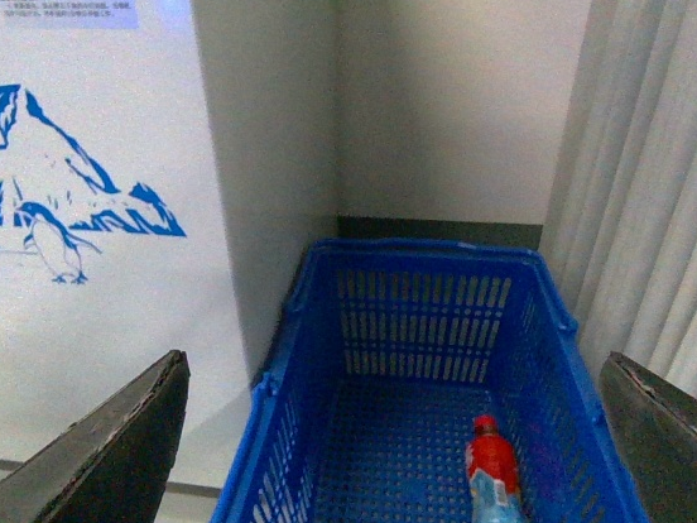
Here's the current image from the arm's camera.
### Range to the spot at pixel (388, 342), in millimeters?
That's 810 mm.

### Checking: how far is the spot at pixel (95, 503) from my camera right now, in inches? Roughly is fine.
Somewhere near 3 in.

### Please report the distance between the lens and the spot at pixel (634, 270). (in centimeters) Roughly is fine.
Looks like 58 cm.

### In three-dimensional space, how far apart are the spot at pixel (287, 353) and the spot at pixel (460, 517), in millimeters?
It comes to 336 mm.

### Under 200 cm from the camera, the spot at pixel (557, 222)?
yep

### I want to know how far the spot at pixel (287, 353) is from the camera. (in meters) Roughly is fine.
Roughly 0.54 m from the viewpoint.

